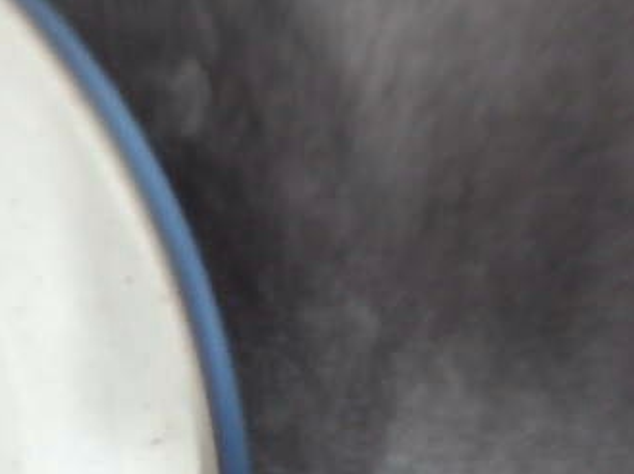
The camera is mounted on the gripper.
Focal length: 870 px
Prompt: how far away is the blue plate at column 209, row 324 from the camera in this shot
Use inches. Just the number.
Response: 5

Prompt: Estimate the true distance between the blue plate at column 209, row 324 and point column 621, row 368. Use inches. Just the number.
Response: 3

Prompt: From the camera, how far is point column 596, row 351, in inches? Just the number.
Response: 6

Prompt: Estimate depth: point column 189, row 197. Use inches. Just the number.
Response: 6

Prompt: How far is point column 237, row 164 from where the picture was taken, in inches? Just the number.
Response: 6

Prompt: quick q: point column 10, row 220 under 4.5 inches from the cam?
Response: No.

